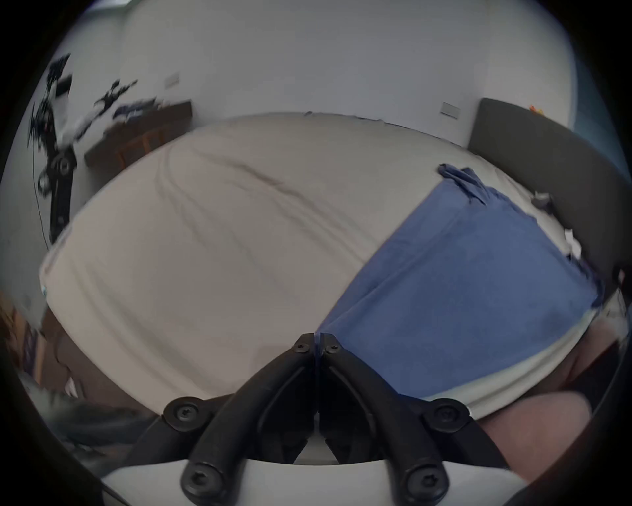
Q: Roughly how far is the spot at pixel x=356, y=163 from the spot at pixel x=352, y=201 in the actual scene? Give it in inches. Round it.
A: 5 in
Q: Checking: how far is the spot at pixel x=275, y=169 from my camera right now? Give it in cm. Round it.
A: 26 cm
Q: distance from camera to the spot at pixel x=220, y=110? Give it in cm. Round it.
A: 101 cm
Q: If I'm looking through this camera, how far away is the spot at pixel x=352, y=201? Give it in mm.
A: 213 mm
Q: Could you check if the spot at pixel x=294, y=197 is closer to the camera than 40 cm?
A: yes
